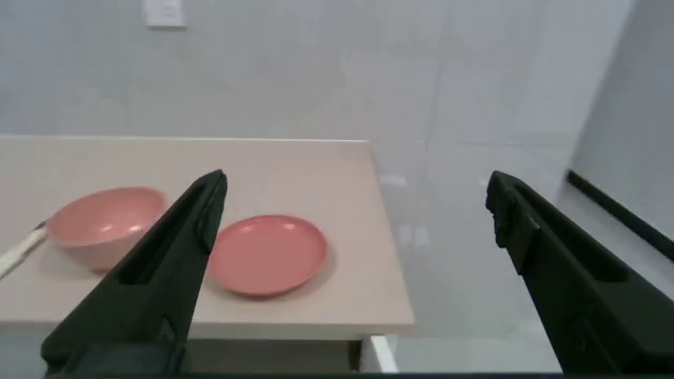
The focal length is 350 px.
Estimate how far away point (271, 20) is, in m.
0.773
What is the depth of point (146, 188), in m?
0.512
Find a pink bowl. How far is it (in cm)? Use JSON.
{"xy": [99, 225], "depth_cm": 50.1}
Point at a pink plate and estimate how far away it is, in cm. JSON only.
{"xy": [270, 251], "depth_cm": 50.0}
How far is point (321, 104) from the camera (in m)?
0.867
